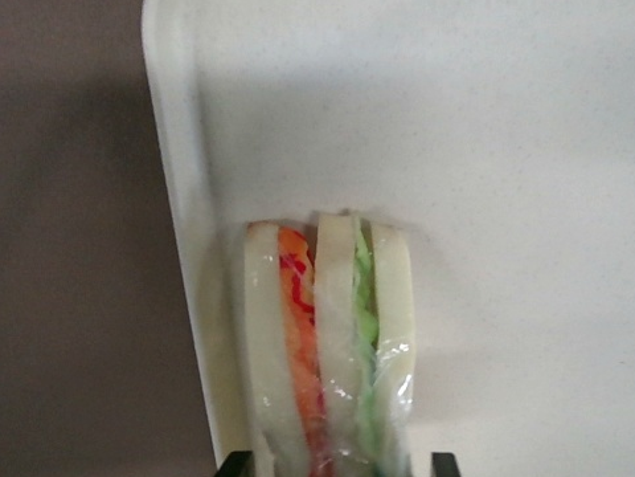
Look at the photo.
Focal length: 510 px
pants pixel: not in frame
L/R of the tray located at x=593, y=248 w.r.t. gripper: right
